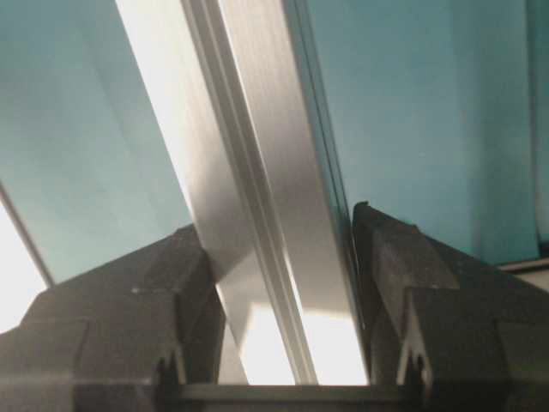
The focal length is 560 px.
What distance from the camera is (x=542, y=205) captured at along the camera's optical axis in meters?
0.486

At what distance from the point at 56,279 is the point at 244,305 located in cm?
48.5

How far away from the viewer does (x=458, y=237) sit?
506 millimetres

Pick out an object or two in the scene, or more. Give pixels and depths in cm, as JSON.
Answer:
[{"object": "rail", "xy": [250, 146], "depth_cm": 11.3}]

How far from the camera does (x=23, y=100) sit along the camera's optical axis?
0.472 m

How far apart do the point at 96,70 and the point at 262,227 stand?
0.381m

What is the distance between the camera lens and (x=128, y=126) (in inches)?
18.74

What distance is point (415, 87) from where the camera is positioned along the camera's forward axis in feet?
1.455

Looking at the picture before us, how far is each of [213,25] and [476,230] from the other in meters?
0.446

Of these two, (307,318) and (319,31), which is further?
(319,31)

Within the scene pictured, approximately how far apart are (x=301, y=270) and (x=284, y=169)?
23 mm

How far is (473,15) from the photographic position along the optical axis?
0.412 meters

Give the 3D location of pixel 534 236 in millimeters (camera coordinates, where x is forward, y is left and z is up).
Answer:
(500, -237, -20)

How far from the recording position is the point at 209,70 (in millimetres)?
107

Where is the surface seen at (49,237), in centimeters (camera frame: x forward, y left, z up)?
(53.7, 21.4, -2.2)

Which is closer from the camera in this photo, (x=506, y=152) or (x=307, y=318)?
(x=307, y=318)

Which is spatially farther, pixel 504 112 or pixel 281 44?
pixel 504 112

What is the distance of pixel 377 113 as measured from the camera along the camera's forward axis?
457mm
